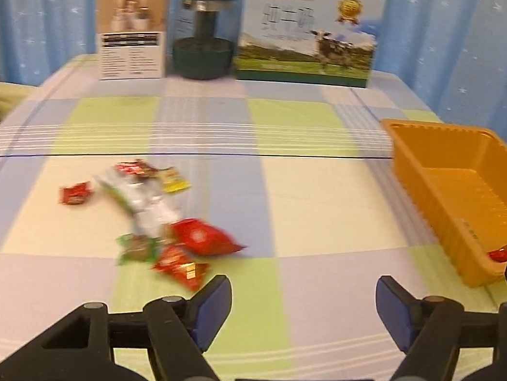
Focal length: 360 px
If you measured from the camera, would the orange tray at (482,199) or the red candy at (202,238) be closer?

The red candy.

